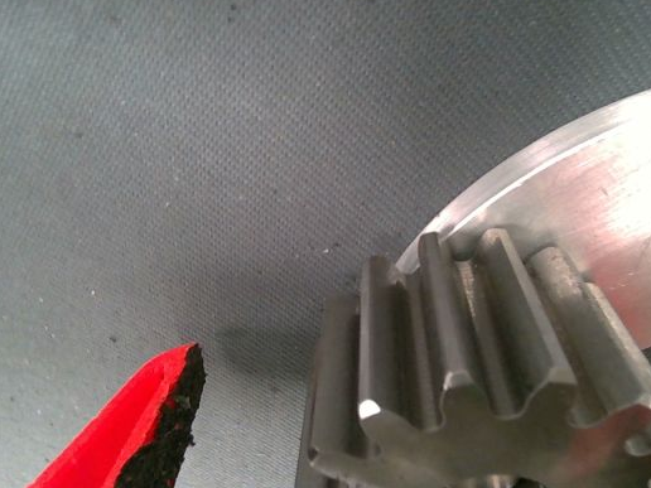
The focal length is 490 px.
Which of the larger gear seen at (487, 387) and the point at (256, 184) is the camera farther from? the point at (256, 184)
Which of the point at (75, 386) and the point at (324, 313) is the camera farther from? the point at (75, 386)
What's the distance to the point at (591, 77) from the camera position? No need to be exact. Say it as you would aloud. sixty-nine millimetres
If you stretched a string from the larger gear seen at (487, 387) straight to the point at (181, 75), how long would it be? No need to be exact. Say it as you would aloud. sixty-one millimetres
Distance from the point at (564, 487) to the point at (591, 77)? No need to be exact. Say it as you would aloud. fifty-seven millimetres
From this vantage point, how far off is the point at (564, 487)? No need to be exact. Say it as you would aloud. sixty-three millimetres
